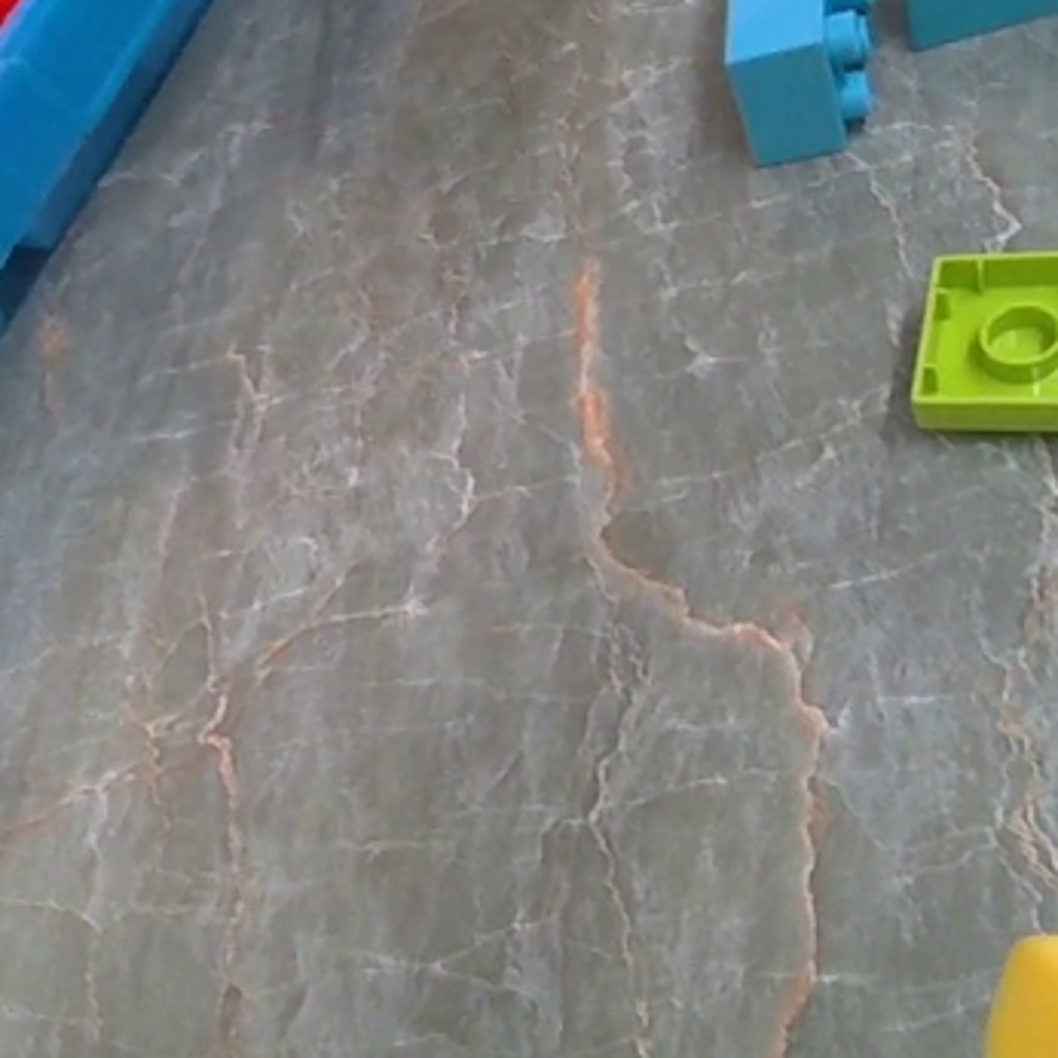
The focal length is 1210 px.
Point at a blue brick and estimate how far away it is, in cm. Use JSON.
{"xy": [796, 22], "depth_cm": 23.7}
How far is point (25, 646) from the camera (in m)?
0.305
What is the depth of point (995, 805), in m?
0.187
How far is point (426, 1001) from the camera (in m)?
0.215
